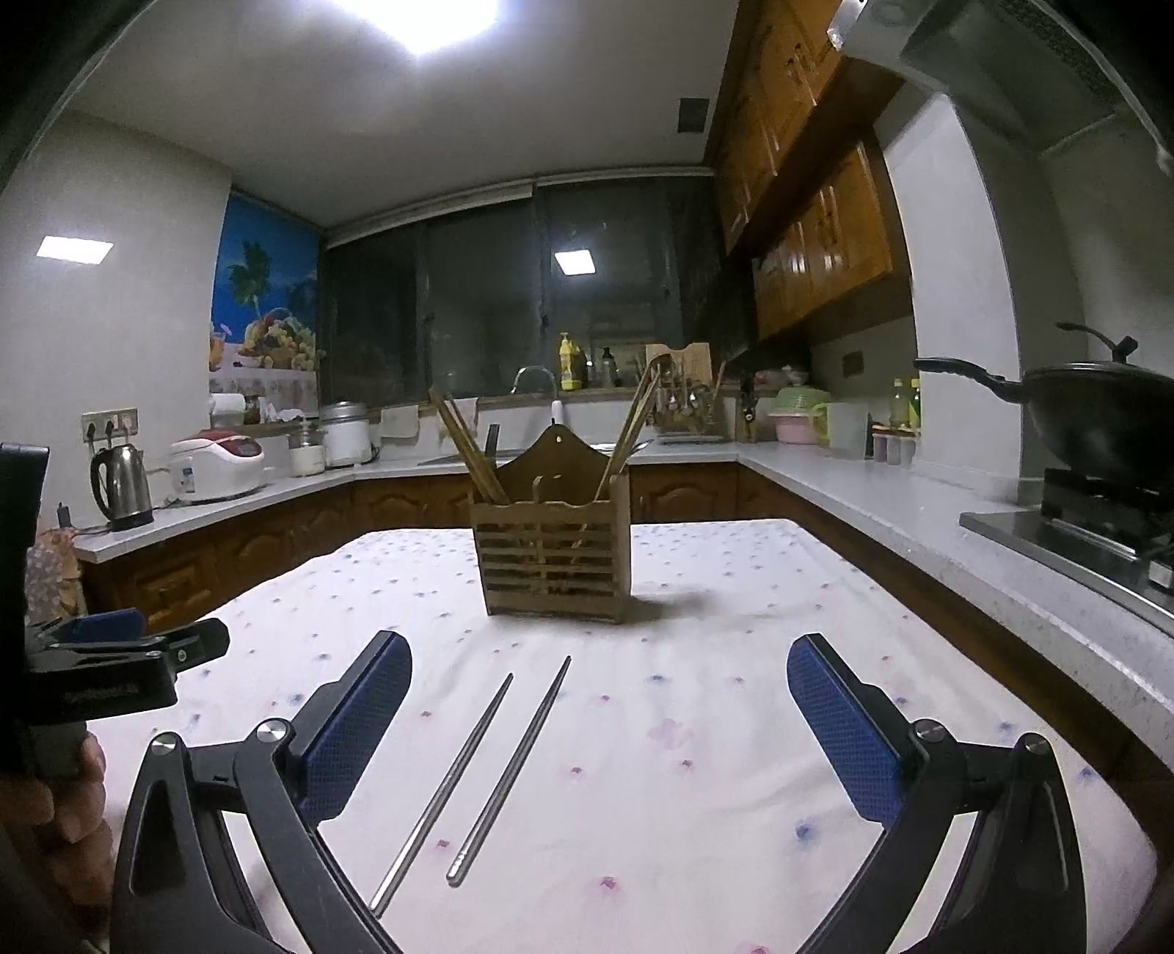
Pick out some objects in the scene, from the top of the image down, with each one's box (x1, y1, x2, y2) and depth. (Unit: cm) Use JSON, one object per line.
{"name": "yellow bottle", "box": [559, 332, 580, 391], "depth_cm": 192.4}
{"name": "wooden cutting board", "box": [646, 343, 714, 386], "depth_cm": 181.8}
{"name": "white rice cooker", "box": [319, 401, 373, 468], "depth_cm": 177.5}
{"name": "brown wooden utensil basket", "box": [470, 425, 631, 622], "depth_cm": 41.6}
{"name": "metal chopstick", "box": [446, 656, 572, 888], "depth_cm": 14.7}

